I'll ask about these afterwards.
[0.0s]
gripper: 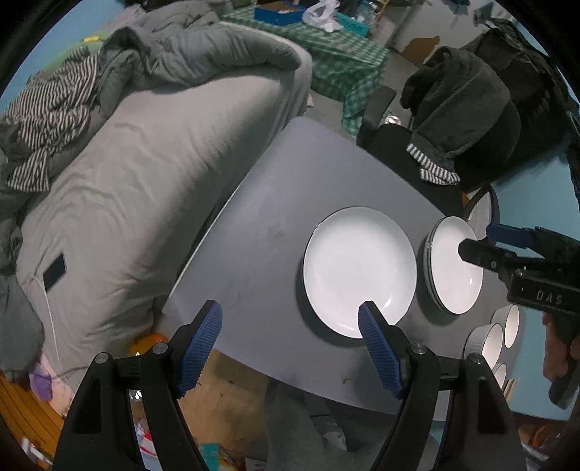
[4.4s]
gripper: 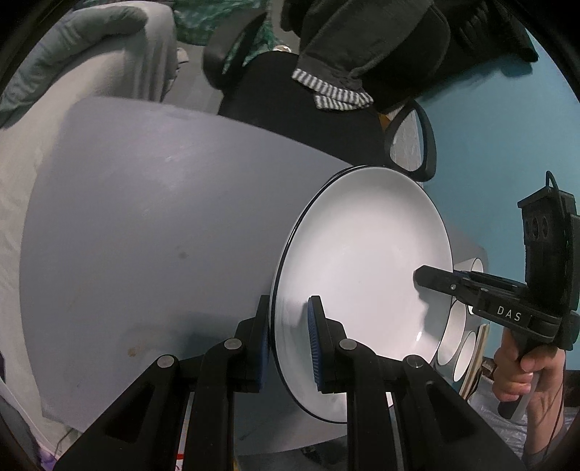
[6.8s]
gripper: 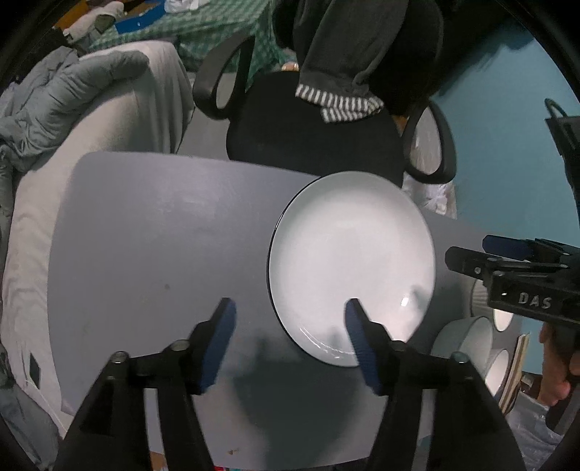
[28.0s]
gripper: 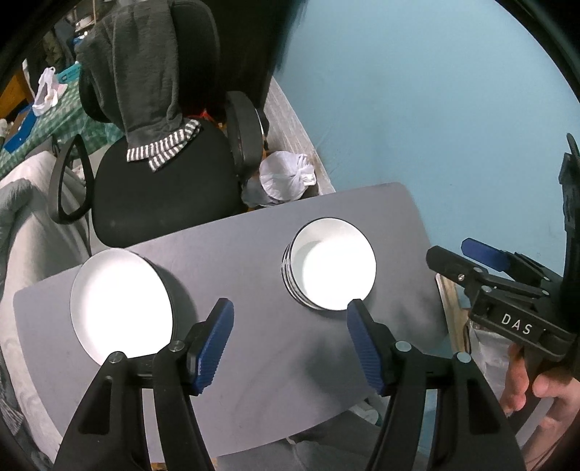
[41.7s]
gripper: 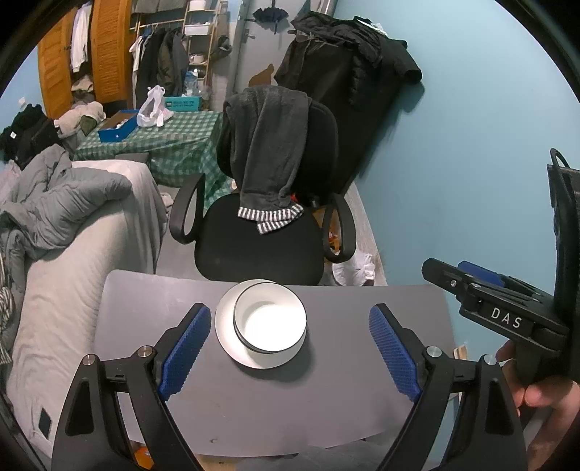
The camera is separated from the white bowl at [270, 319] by 317 millimetres.
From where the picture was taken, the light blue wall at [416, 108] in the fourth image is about 338 millimetres away.
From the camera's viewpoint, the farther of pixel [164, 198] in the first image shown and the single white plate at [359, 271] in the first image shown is pixel [164, 198] in the first image shown.
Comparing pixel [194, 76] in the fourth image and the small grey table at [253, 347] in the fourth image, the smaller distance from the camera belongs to the small grey table at [253, 347] in the fourth image.
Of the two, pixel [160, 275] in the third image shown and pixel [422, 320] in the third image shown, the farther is pixel [422, 320] in the third image shown.
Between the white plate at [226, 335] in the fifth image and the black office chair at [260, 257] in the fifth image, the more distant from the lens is the black office chair.
